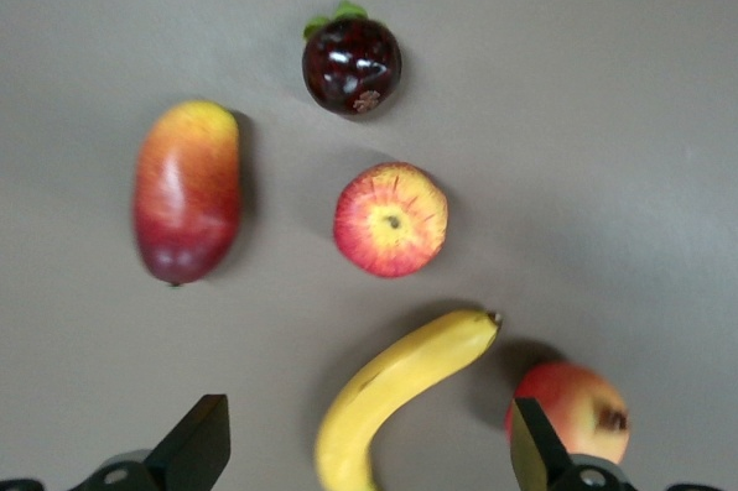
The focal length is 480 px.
1. Asked which side of the dark fruit at (351, 56) the mango-like fruit at (188, 196) is on, which answer would be a lie, right or left?
Right.
2. Which way, right or left in the camera view, would the apple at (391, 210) need to slide to close the horizontal gap with the mango-like fruit at (188, 196)?
Left.
3. If the image is read out row by row starting from the top, is the mango-like fruit at (188, 196) reached after the banana?
No.
4. If a printer prints this photo starting from its bottom edge, which of the mango-like fruit at (188, 196) or the banana gets printed first?
The banana.
